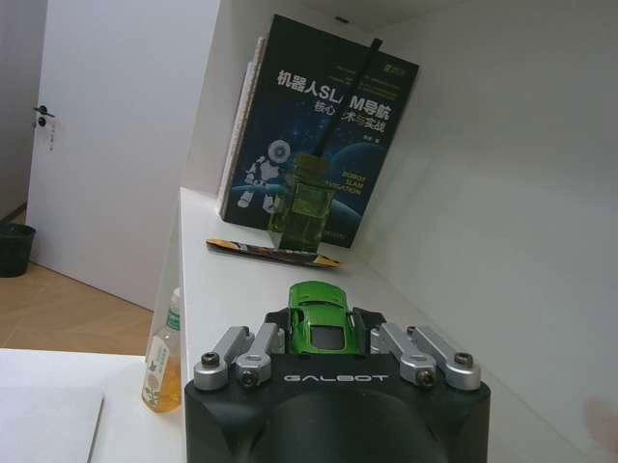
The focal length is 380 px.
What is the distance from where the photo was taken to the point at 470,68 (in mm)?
381

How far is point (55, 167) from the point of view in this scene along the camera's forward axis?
6.777 ft

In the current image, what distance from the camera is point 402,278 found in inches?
16.74

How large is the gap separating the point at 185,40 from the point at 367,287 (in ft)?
6.346

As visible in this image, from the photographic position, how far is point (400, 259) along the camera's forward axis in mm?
435

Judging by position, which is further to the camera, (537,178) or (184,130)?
(184,130)

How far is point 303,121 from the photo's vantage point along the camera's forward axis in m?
0.475

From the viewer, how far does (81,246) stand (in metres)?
2.266

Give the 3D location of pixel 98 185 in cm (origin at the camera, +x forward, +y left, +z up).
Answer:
(213.0, 116.0, 27.8)

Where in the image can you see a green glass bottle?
(301, 208)

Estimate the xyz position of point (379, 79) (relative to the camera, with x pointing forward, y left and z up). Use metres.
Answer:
(0.465, -0.093, 0.191)

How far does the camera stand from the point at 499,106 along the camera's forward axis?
1.110 feet

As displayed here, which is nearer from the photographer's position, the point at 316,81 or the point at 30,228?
the point at 316,81

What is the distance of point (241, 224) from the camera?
506 millimetres

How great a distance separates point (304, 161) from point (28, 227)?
2.408m

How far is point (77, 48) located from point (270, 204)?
1926 mm

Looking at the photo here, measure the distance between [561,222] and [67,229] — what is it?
2.544 meters

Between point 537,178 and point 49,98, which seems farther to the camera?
point 49,98
